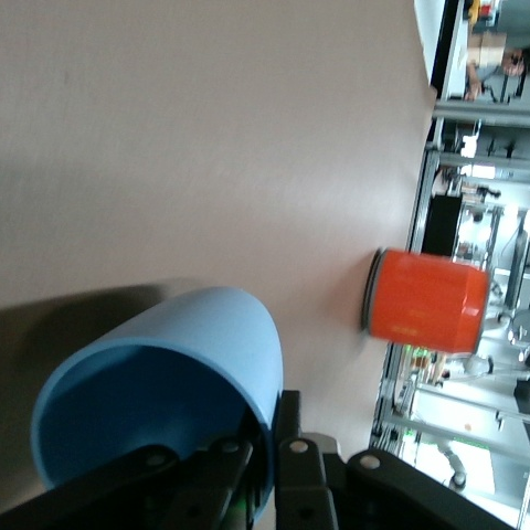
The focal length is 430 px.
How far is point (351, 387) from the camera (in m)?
0.85
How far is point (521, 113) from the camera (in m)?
1.14
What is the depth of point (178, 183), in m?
0.22
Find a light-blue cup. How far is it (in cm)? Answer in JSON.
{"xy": [171, 380], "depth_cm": 19.5}
